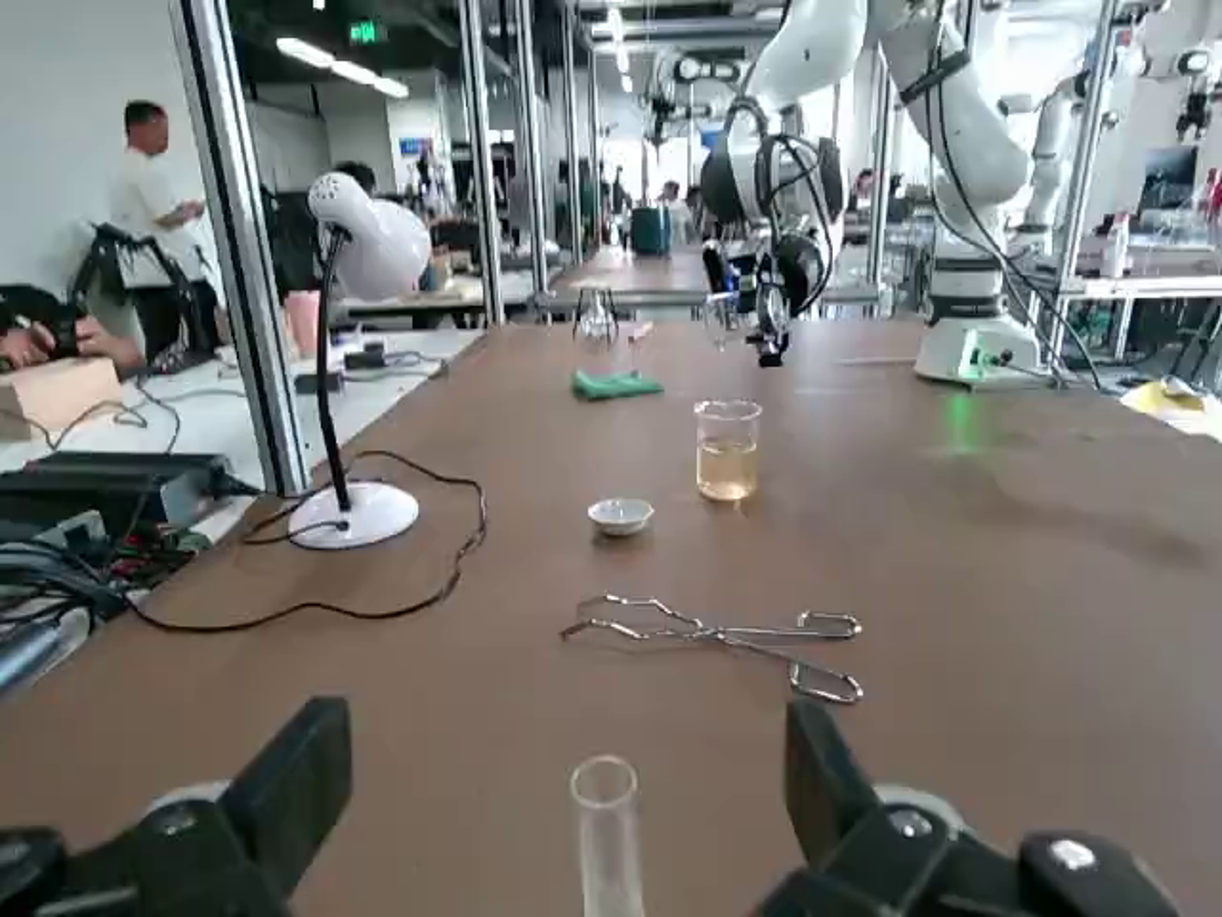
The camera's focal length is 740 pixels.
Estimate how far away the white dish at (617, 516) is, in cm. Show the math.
Physical size ≈ 6.2 cm
Edges: (589, 517), (650, 517)
Size in pixels = 650 - 589 = 61 px
Depth = focal length × physical size / size in pixels = 740 × 6.2 / 61 = 75.2 cm
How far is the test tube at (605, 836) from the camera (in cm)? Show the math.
Physical size ≈ 2.6 cm
Edges: (580, 838), (637, 834)
Size in pixels = √((637 - 580)² + (838 - 834)²) = 57 px
Depth = focal length × physical size / size in pixels = 740 × 2.6 / 57 = 33.8 cm
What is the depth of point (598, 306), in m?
1.85
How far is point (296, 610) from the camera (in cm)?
64.3
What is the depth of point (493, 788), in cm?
44.1
